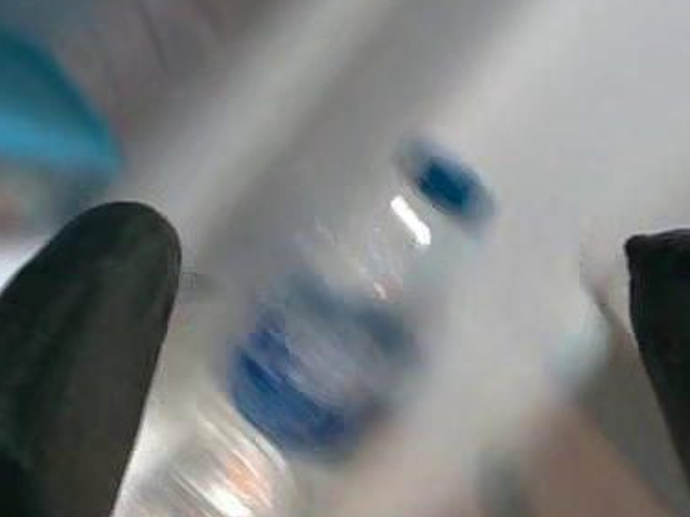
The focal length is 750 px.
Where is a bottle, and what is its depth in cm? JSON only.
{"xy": [326, 356], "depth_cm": 27.5}
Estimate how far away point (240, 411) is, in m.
0.293
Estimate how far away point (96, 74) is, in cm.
54.0
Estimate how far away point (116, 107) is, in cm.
53.5
